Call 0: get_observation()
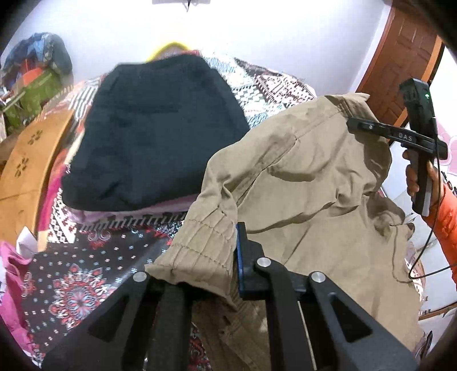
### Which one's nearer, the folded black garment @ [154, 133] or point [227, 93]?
The folded black garment @ [154, 133] sits closer.

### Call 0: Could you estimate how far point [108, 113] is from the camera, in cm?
Its depth is about 15.6 cm.

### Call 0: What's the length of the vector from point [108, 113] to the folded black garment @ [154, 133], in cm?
Close to 6.6 cm.

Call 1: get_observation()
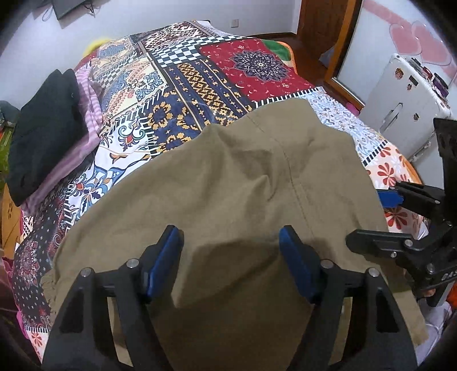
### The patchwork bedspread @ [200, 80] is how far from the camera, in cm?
The depth is 23.9 cm.

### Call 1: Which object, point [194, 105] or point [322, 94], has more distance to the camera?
I'd go with point [322, 94].

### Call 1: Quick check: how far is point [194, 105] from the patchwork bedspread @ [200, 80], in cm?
Best guess: 6.3 cm.

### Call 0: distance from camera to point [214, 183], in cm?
Estimated at 11.6 cm.

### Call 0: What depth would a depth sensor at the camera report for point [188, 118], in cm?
I'd estimate 19.5 cm.

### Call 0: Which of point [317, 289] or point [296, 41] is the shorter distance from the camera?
It looks like point [317, 289] is nearer.

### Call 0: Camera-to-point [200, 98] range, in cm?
Close to 20.5 cm.

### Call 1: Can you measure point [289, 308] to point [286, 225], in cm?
That's roughly 6.1 cm.

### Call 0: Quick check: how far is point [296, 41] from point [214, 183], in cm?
Looks like 174.4 cm.

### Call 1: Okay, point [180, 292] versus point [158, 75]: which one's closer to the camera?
Point [180, 292], by the look of it.

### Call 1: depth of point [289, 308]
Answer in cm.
Looks like 9.0 cm.

